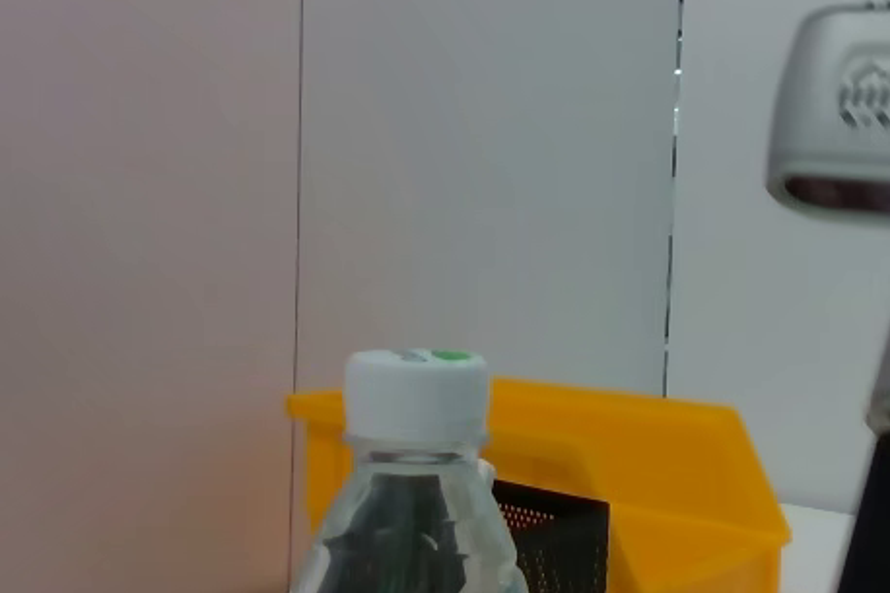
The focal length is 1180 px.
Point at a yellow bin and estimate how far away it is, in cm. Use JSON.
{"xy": [696, 523], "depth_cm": 61.4}
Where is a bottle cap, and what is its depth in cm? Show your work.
Location: (409, 397)
Opposite edges: (344, 397), (488, 397)
Span in the image = 488 − 344 = 144 px
Real span ≈ 3.1 cm
Depth = focal length × real span / span in the image = 1180 × 3.1 / 144 = 25.4 cm
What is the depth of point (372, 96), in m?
0.718
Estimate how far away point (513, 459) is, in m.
0.521
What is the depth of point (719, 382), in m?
0.993
